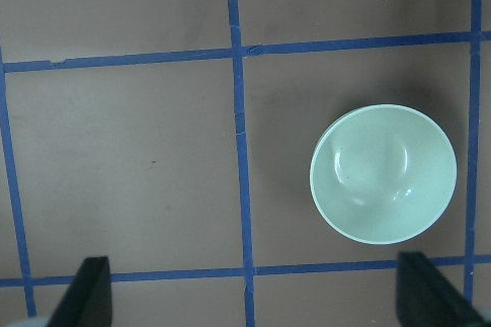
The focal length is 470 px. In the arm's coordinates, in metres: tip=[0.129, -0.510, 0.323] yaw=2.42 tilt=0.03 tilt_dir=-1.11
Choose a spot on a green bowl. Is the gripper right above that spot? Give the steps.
Green bowl: at (384, 174)
Going straight down, the gripper lands at: (237, 119)
Offset right in the picture ≈ 0.149 m
Offset up in the picture ≈ -0.059 m
Picture right, in the arm's axes = (cos(yaw), sin(yaw)) = (cos(2.42), sin(2.42)) = (-0.751, 0.661)
Picture up, in the arm's axes = (-sin(yaw), cos(yaw)) = (-0.661, -0.751)
Move = offset right × picture right + offset up × picture up = 0.149 × (-0.751, 0.661) + (-0.059) × (-0.661, -0.751) = (-0.073, 0.143) m
Target = tip + move = (0.129, -0.510) + (-0.073, 0.143) = (0.056, -0.367) m
Length of the move = √((-0.073)² + 0.143²) = 0.161 m
Lined up (within 0.02 m)? 0.161 ≥ 0.02, so no
